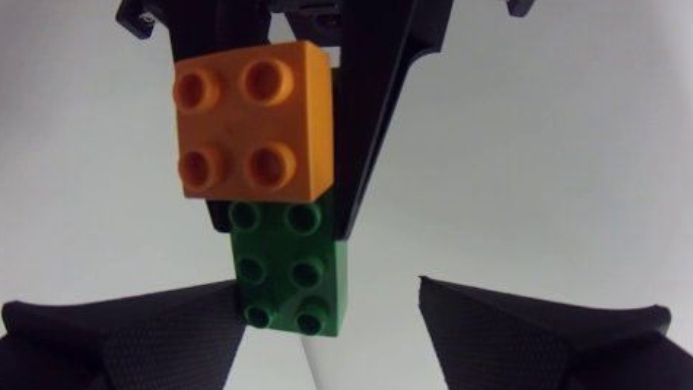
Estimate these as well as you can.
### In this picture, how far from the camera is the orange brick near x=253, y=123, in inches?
2.5

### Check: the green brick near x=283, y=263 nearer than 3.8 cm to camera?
no

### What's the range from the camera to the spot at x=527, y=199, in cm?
59.6

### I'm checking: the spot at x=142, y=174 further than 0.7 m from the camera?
no

